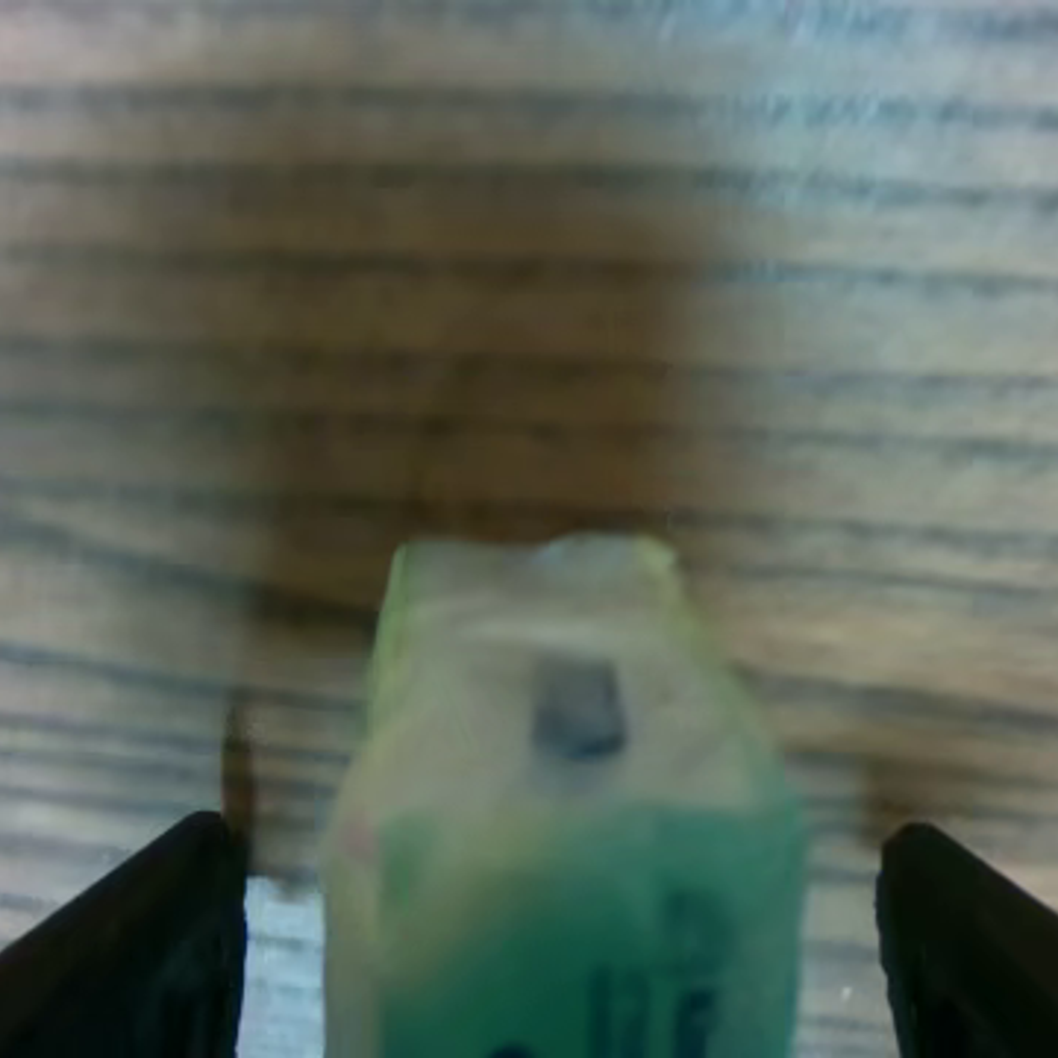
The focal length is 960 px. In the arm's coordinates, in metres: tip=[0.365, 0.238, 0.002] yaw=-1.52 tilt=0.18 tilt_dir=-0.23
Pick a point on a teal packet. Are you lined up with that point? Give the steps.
Teal packet: pixel (568, 839)
Going straight down, the gripper lands at: (586, 874)
Gap right in the image ~ -0.002 m
Gap up in the image ~ 0.014 m
Image right, in the arm's axes = (cos(yaw), sin(yaw)) = (cos(-1.52), sin(-1.52)) = (0.051, -0.999)
Image up, in the arm's axes = (-sin(yaw), cos(yaw)) = (0.999, 0.051)
Move = gap right * image right + gap up * image up = -0.002 * (0.051, -0.999) + 0.014 * (0.999, 0.051) = (0.014, 0.003) m
Target = tip + move = (0.365, 0.238) + (0.014, 0.003) = (0.379, 0.241) m
Length of the move = sqrt(0.014**2 + 0.003**2) = 0.014 m
Lined up (within 0.02 m)? 0.014 < 0.02, so yes
